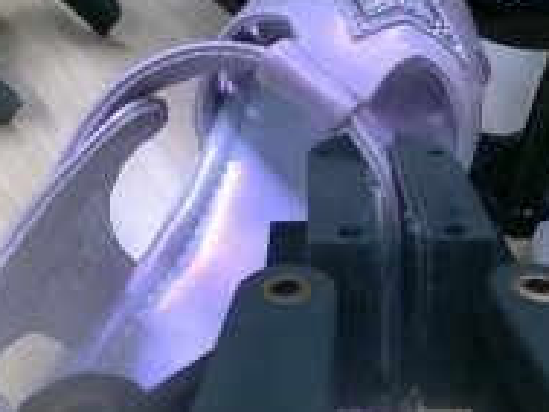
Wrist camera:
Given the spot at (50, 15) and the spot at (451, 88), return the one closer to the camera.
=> The spot at (451, 88)
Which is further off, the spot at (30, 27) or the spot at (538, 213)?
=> The spot at (30, 27)
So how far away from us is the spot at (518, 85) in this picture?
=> 12.2 in
